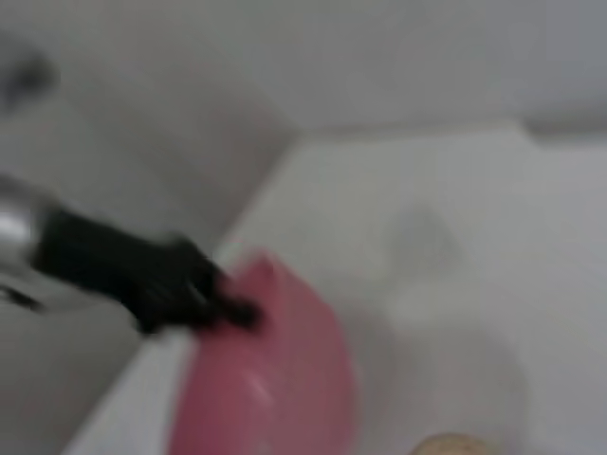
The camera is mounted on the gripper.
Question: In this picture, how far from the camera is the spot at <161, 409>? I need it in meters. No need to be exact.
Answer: That's 0.61 meters.

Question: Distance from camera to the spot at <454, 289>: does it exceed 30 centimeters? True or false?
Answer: true

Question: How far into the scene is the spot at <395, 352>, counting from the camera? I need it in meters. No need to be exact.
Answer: Its depth is about 0.43 meters.

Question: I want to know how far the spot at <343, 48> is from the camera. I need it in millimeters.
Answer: About 550 millimeters from the camera.

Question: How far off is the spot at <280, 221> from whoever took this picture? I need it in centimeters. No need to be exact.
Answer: 71 centimeters from the camera.

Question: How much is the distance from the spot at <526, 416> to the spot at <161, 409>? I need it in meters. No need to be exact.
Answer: They're about 0.41 meters apart.

